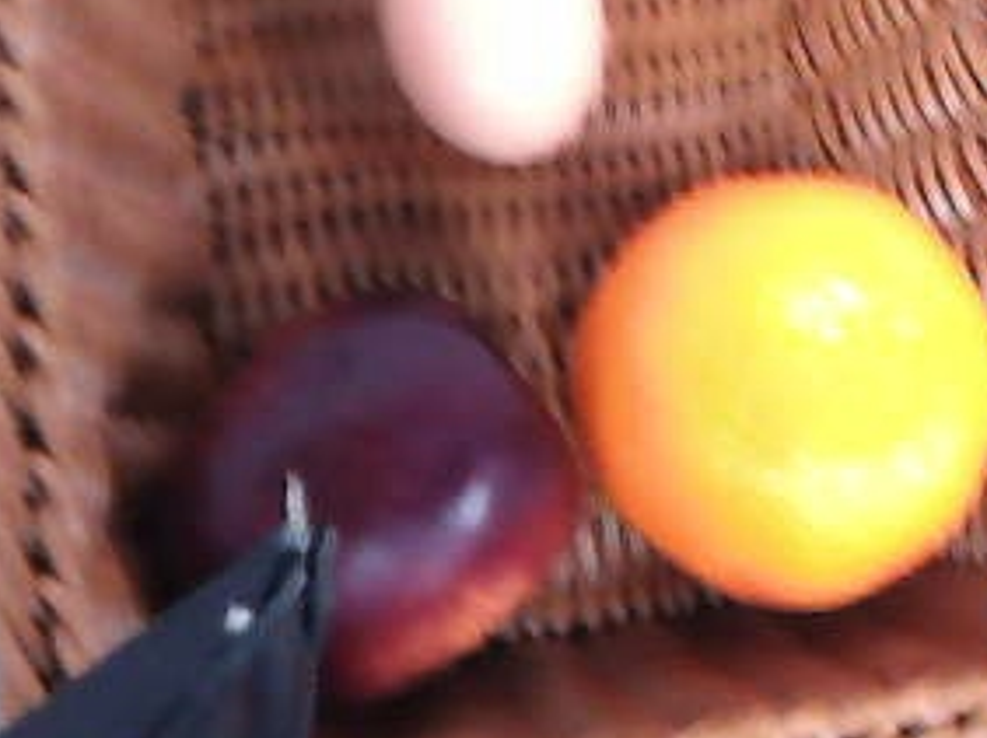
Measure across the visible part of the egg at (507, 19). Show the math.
Physical size: about 4.3 cm
Endpoints: (379, 19), (603, 19)
Apparent size = 603 - 379 = 224 px
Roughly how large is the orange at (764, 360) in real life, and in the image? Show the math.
Physical size: about 7.6 cm
Endpoints: (637, 233), (944, 540)
Apparent size = sqrt((944 - 637)^2 + (540 - 233)^2) = 434 px
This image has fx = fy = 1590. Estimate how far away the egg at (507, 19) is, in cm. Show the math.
Depth = focal length * physical size / apparent size = 1590 * 4.3 / 224 = 30.5 cm
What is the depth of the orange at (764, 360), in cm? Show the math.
Depth = focal length * physical size / apparent size = 1590 * 7.6 / 434 = 27.8 cm
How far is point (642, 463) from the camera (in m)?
0.269
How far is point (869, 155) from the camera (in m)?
0.337
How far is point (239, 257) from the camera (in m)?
0.311
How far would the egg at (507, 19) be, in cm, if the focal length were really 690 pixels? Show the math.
Depth = focal length * physical size / apparent size = 690 * 4.3 / 224 = 13.2 cm
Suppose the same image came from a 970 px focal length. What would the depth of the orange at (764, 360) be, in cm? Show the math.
Depth = focal length * physical size / apparent size = 970 * 7.6 / 434 = 17.0 cm
